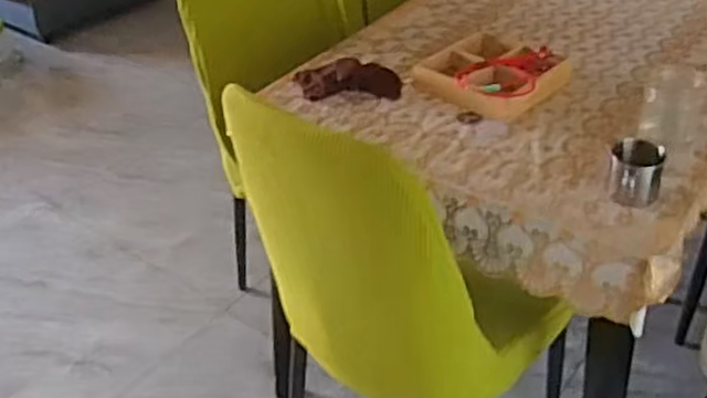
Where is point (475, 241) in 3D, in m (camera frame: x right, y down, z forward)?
(0.185, 0.062, 1.183)

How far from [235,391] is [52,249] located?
0.81 m

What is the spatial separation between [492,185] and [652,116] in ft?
0.86

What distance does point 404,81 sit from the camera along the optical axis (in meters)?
1.40

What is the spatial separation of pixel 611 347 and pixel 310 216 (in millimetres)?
501

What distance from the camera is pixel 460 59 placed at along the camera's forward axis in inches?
56.51

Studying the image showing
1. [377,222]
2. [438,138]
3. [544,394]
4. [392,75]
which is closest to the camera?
[377,222]

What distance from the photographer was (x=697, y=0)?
1.69 m

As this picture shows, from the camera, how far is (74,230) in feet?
7.66

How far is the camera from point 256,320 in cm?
198.3

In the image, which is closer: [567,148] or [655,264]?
[655,264]

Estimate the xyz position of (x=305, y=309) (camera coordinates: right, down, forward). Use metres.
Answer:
(-0.082, 0.183, 1.329)

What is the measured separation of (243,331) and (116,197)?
773 millimetres

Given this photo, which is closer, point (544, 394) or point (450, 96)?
point (450, 96)

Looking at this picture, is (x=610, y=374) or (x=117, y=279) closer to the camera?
(x=610, y=374)

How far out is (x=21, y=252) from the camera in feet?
7.43

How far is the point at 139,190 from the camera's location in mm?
2476

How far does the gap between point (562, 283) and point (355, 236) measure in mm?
310

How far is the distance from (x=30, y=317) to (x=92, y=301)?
162 mm

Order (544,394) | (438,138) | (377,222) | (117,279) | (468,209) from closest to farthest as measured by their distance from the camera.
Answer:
1. (377,222)
2. (468,209)
3. (438,138)
4. (544,394)
5. (117,279)

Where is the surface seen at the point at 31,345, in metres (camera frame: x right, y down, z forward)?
(-0.815, 0.366, 1.987)

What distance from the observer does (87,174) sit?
8.589 feet

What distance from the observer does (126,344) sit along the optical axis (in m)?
1.95
